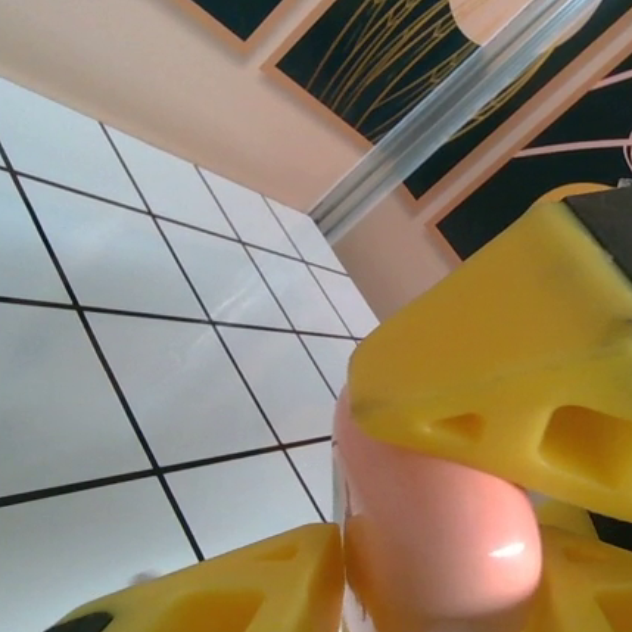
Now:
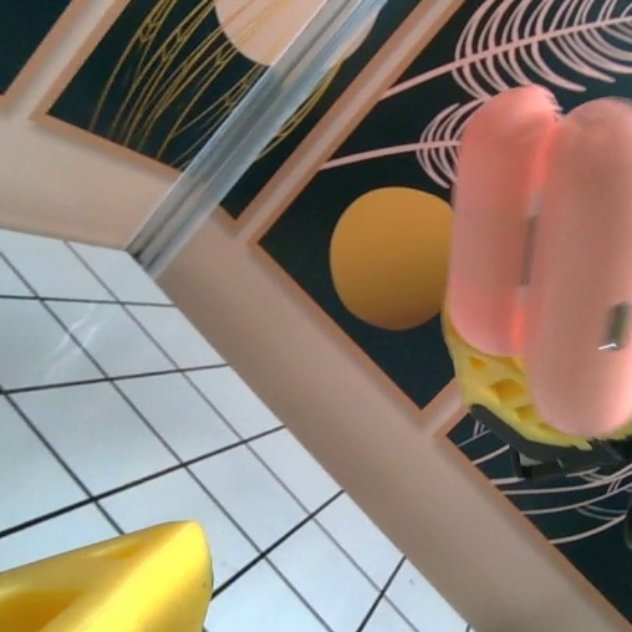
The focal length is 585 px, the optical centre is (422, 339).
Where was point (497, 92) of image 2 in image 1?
out of view
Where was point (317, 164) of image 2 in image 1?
[511, 151]
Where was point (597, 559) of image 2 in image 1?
out of view
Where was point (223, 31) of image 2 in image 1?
[448, 2]
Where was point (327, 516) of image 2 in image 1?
hidden
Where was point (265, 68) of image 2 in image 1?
[476, 48]
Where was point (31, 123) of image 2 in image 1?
[261, 73]
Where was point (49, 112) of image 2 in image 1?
[277, 65]
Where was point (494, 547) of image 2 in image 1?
out of view
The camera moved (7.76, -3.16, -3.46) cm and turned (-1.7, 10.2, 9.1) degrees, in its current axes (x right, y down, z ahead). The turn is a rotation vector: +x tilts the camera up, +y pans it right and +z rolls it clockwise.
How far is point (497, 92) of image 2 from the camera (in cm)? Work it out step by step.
Match in image 1: out of view, so can't triangulate
Depth ≈ 69.3 cm
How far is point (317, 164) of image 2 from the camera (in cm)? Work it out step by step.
Match in image 1: (511, 151)
Lens distortion: small
With the camera's turn undone = (511, 151) rotated by (1.7, -10.2, -9.1) degrees = (375, 129)
Disparity in x = 375 − 317 = 58 px
Pixels from centre = 375 − 422 = -47 px
Depth = (focal length × move right − pixels from centre × move ahead) / disparity = (585 × 7.76 − (-47) × (-3.46)) / 58 = (4539.6 − 162.62) / 58 = 4376.98 / 58 = 75.5 cm
